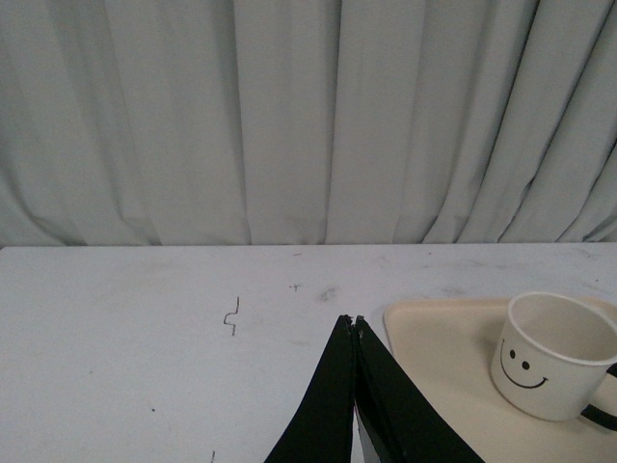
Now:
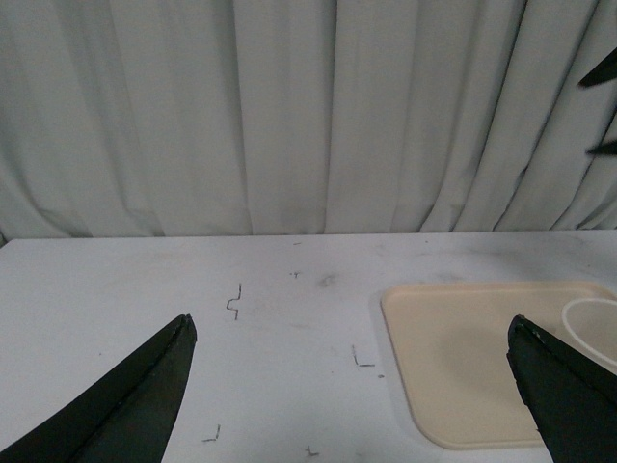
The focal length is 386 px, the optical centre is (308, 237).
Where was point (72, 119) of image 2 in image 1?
[66, 125]
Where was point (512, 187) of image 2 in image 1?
[518, 198]
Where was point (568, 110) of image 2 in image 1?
[577, 120]
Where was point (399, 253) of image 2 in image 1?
[402, 265]
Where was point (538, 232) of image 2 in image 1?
[544, 244]
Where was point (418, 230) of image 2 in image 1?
[421, 241]
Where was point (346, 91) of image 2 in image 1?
[349, 99]
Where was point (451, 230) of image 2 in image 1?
[455, 241]
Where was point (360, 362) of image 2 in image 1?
hidden
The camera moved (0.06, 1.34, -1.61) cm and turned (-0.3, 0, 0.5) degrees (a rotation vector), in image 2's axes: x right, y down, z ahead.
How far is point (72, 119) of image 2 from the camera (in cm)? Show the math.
Same point in image 1: (66, 125)
Lens distortion: small
Corrected for the turn = (66, 125) rotated by (0.3, 0, -0.5) degrees = (65, 125)
Shift in x = 65 - 72 = -7 px, too small to triangulate
Depth ~ 48.5 cm
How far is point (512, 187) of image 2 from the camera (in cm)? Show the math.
Same point in image 1: (518, 198)
Lens distortion: small
Corrected for the turn = (518, 198) rotated by (0.3, 0, -0.5) degrees = (518, 194)
Shift in y = 194 - 187 = 7 px, too small to triangulate
Depth ~ 58.5 cm
